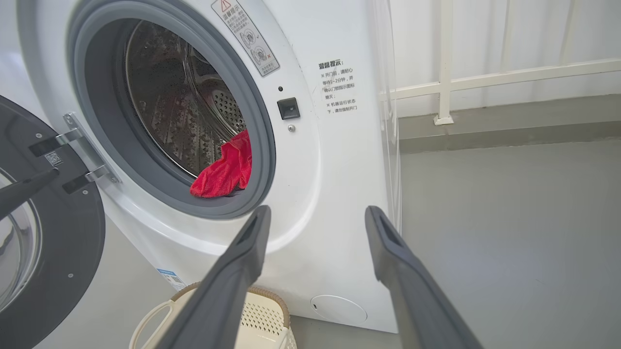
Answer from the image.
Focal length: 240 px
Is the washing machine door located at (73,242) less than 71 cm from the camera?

yes

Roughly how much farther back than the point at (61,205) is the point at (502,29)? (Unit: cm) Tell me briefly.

37.1 cm farther.

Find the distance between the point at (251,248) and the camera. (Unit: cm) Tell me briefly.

Approximately 7.6 cm.

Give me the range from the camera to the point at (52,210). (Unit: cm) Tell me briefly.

Roughly 35.0 cm from the viewpoint.

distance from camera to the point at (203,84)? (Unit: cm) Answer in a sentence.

The point at (203,84) sits about 60.2 cm away.

